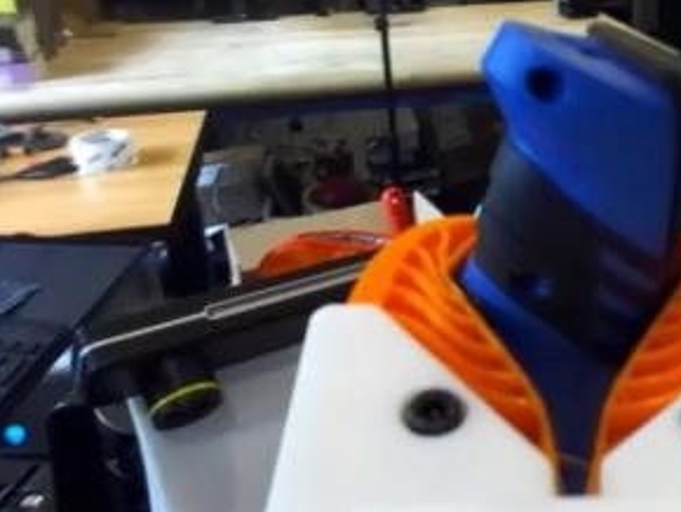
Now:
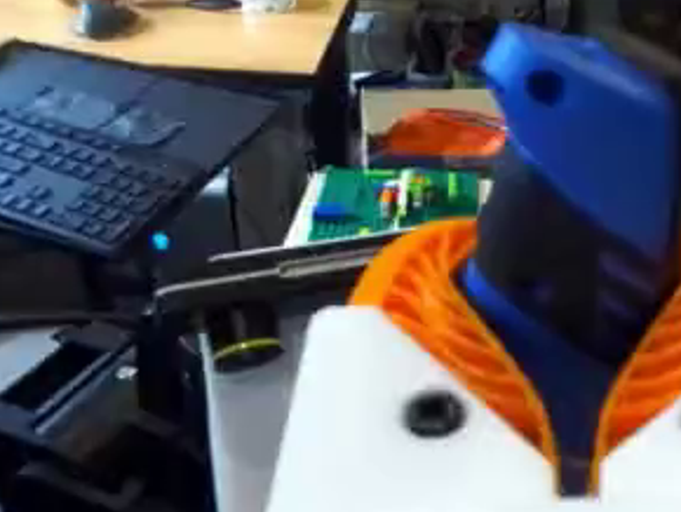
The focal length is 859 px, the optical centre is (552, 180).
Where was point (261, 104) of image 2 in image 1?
[120, 252]
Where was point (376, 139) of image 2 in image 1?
[248, 274]
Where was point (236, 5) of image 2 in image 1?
[72, 170]
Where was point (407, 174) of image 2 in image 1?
hidden
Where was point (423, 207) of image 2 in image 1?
hidden
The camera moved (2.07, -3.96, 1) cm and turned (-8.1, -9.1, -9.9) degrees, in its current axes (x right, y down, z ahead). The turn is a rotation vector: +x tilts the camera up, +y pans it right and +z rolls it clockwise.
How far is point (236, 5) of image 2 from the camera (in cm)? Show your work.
Same point in image 1: (72, 170)
Lens distortion: small
Without the rotation = (72, 170) rotated by (8.1, 9.1, 9.9) degrees = (249, -14)
Parallax in y = -14 - 5 = -19 px
Pixels from centre = -14 - 180 = -194 px
Depth = (focal length * move down - pixels from centre * move ahead) / parallax = (859 * (-3.96) - (-194) * 1) / (-19) = (-3401.64 - (-194)) / (-19) = -3207.64 / (-19) = 168.8 cm
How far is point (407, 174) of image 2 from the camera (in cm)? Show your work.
Same point in image 1: hidden, so can't triangulate
Depth: about 93.6 cm
